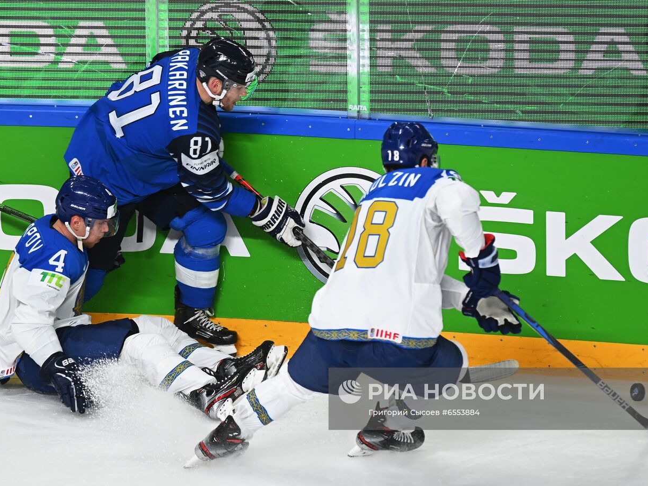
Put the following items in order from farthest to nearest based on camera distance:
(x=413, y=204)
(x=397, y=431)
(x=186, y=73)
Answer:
1. (x=186, y=73)
2. (x=397, y=431)
3. (x=413, y=204)

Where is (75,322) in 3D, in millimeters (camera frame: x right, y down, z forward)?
(-1013, 324, 6889)

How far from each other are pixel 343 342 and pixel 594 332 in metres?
2.64

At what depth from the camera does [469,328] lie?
775 centimetres

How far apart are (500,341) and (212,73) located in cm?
188

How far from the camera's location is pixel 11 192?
26.1 ft

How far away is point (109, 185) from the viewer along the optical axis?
7.33 metres

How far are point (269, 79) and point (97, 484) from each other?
118 inches

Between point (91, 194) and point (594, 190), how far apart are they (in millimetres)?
2221

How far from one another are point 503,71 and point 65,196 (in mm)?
2181

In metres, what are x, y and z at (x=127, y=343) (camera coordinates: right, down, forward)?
(-0.78, 0.40, 6.70)

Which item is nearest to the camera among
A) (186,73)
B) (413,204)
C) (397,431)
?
(413,204)

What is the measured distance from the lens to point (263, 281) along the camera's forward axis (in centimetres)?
800

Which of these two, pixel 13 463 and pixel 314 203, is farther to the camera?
pixel 314 203

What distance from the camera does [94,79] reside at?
26.3 ft

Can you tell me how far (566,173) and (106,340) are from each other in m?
2.14

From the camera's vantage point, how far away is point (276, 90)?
311 inches

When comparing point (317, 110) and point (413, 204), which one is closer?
point (413, 204)

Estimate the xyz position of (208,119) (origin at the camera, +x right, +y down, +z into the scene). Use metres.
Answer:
(-0.48, -0.51, 6.98)

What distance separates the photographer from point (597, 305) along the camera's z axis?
744cm

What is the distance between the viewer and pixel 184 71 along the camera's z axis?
23.0ft

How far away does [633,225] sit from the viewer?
23.9 feet

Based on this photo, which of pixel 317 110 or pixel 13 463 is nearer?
pixel 13 463
